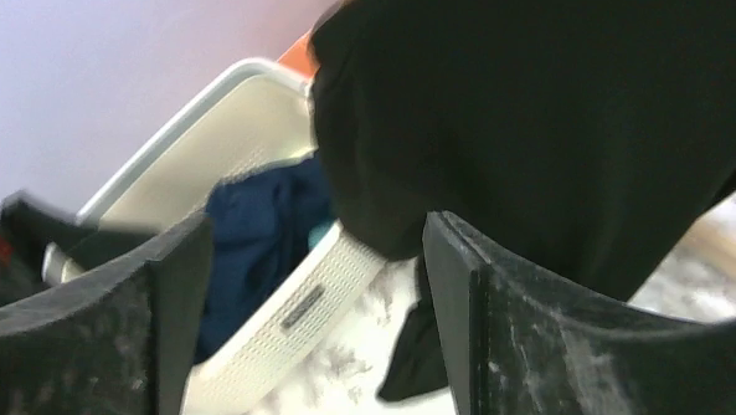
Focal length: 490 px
Lateral offset, tool tip to the cloth at (605, 150)? Reply in plain English. -> About 181 millimeters to the right.
Distance the end effector must still advance to come level with the cloth at (605, 150)? Reply in plain English. -> 122 millimeters from the fingertips.
